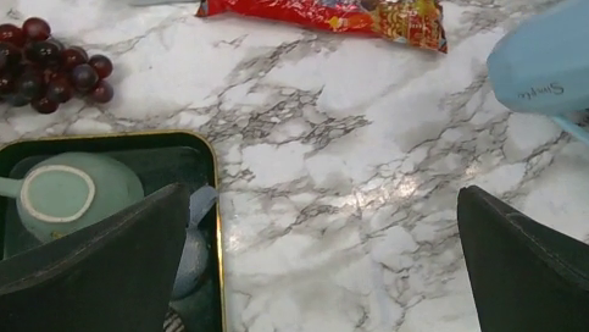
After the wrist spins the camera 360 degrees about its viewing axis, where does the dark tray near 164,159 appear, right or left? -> Left
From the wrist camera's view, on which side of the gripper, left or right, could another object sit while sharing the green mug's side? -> Left
